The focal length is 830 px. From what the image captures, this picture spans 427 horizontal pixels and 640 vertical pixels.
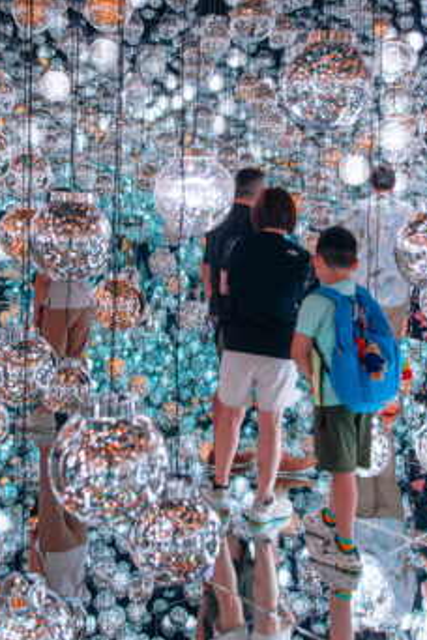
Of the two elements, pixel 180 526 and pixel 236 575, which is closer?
pixel 180 526

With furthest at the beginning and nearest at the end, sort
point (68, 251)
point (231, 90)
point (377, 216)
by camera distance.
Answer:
point (231, 90) > point (377, 216) > point (68, 251)

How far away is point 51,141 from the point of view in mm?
5907

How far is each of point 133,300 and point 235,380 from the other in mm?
902

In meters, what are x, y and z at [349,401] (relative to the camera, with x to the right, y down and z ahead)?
(0.52, 0.31, 3.25)

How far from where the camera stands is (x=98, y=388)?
5.53 metres

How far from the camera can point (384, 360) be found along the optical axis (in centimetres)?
322

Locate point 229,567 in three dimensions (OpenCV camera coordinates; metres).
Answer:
(0.06, 0.95, 3.32)

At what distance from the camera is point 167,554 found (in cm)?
182

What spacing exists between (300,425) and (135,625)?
254cm

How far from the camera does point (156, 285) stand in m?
9.49

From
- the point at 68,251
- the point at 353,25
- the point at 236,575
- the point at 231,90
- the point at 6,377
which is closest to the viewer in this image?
the point at 68,251

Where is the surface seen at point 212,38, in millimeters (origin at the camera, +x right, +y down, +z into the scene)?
(-5, -1905, 5447)

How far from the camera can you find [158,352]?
25.6ft

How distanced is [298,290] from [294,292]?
0.04m

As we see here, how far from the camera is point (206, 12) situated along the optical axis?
8463 millimetres

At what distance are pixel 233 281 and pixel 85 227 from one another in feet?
5.13

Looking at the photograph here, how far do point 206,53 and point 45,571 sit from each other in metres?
3.90

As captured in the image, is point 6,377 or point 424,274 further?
point 6,377

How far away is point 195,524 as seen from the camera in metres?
1.81

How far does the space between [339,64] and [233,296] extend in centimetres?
163

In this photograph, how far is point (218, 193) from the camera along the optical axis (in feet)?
7.71

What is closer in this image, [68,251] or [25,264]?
[68,251]
